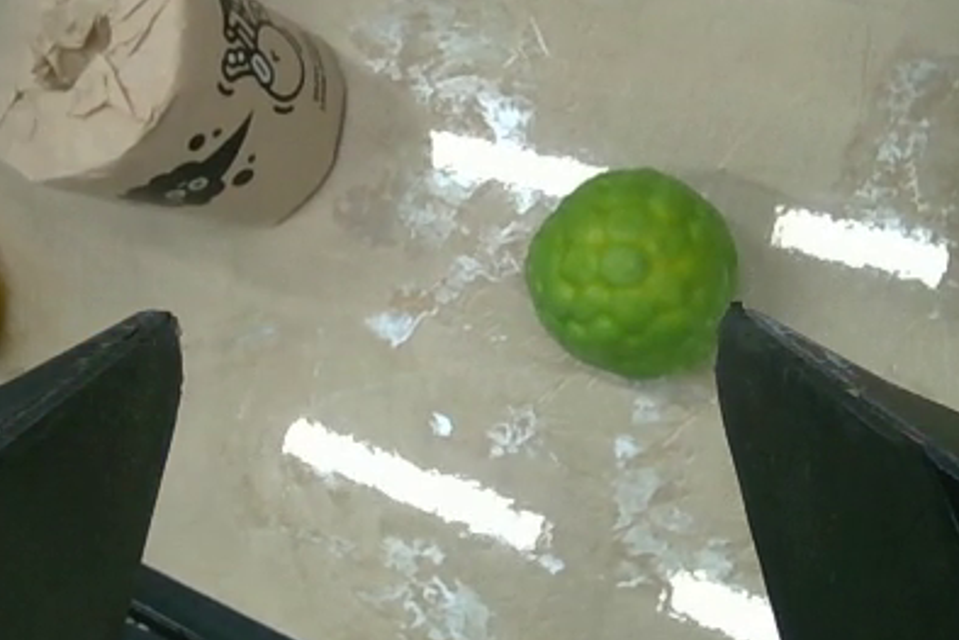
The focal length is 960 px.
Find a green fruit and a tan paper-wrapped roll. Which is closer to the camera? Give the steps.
Green fruit: at (631, 266), depth ≈ 31.0 cm
Tan paper-wrapped roll: at (159, 88), depth ≈ 34.3 cm
Compare the depths: 31.0 < 34.3
Answer: green fruit
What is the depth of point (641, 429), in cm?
36.7
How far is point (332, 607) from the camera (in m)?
0.403
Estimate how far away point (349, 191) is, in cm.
43.7
